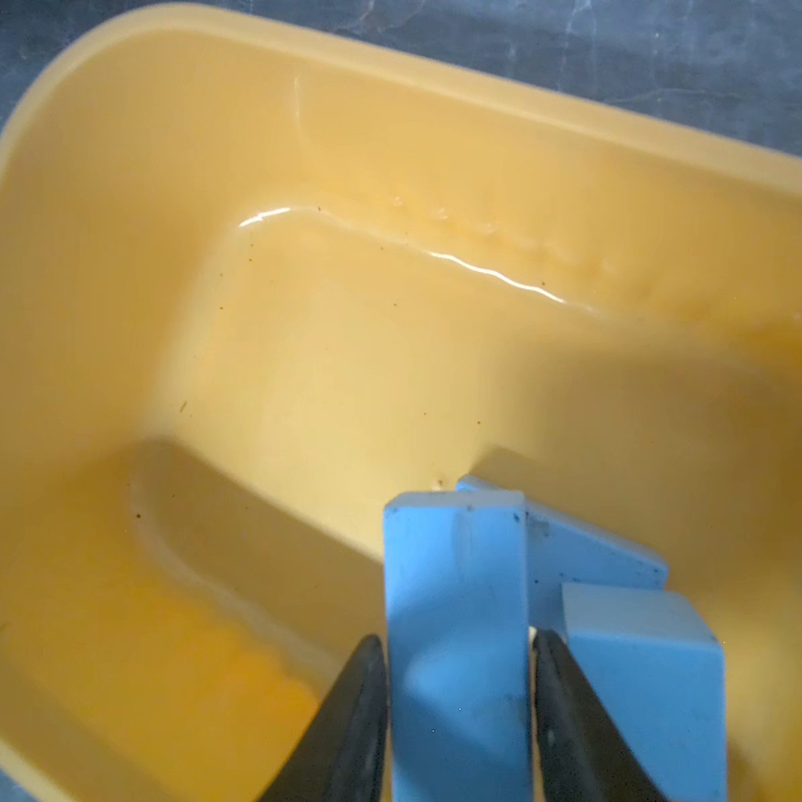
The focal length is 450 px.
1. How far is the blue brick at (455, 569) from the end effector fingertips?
2.2 centimetres.
